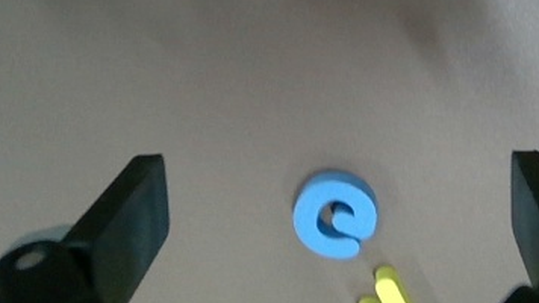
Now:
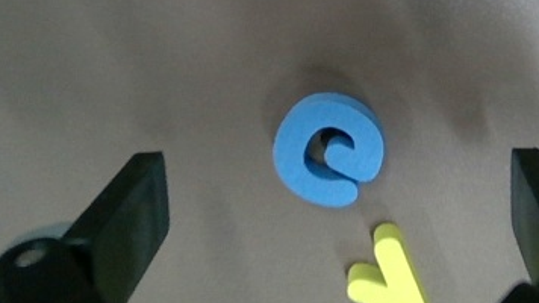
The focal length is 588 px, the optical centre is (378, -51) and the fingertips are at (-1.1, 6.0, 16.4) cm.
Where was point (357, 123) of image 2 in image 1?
[355, 196]
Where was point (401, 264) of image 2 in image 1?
[398, 300]
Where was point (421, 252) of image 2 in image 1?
[414, 286]
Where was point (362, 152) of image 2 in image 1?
[360, 217]
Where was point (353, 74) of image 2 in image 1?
[351, 157]
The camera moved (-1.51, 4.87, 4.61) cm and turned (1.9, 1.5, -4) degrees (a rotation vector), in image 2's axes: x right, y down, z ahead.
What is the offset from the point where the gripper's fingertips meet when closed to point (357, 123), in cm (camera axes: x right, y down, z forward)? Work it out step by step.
In image 1: (355, 196)
Lens distortion: small
With the camera's turn undone = (355, 196) rotated by (-1.9, -1.5, 4) degrees = (321, 217)
Shift in y = 217 - 123 = 94 px
Pixels from centre = 217 - (-51) = 268 px
Depth = (focal length * move down - pixels from centre * move ahead) / shift = (588 * 4.87 - 268 * 4.61) / 94 = (2863.56 - 1235.48) / 94 = 1628.08 / 94 = 17.3 cm
Right of the camera = (x - centre x) * depth / focal length = (357 - 378) * 17.3 / 588 = -0.6 cm
Down from the camera = (y - centre y) * depth / focal length = (123 - (-51)) * 17.3 / 588 = 5.1 cm
Offset = (right, down, depth) - fingertips = (-0.6, 5.1, 17.3) - (-1.1, 6.0, 16.4) = (0.5, -0.9, 0.9) cm
Would the fingertips close on that exact spot? maybe
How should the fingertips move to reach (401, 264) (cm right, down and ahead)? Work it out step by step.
In image 1: (398, 300)
Lens distortion: small
With the camera's turn undone = (398, 300) rotated by (-1.9, -1.5, 4) degrees = (357, 327)
Shift in y = 327 - 264 = 63 px
Pixels from centre = 327 - (-51) = 378 px
Depth = (focal length * move down - pixels from centre * move ahead) / shift = (588 * 4.87 - 378 * 4.61) / 63 = (2863.56 - 1742.58) / 63 = 1120.98 / 63 = 17.8 cm
Right of the camera = (x - centre x) * depth / focal length = (401 - 378) * 17.8 / 588 = 0.7 cm
Down from the camera = (y - centre y) * depth / focal length = (264 - (-51)) * 17.8 / 588 = 9.5 cm
Offset = (right, down, depth) - fingertips = (0.7, 9.5, 17.8) - (-1.1, 6.0, 16.4) = (1.8, 3.5, 1.4) cm
Would the fingertips close on that exact spot? no
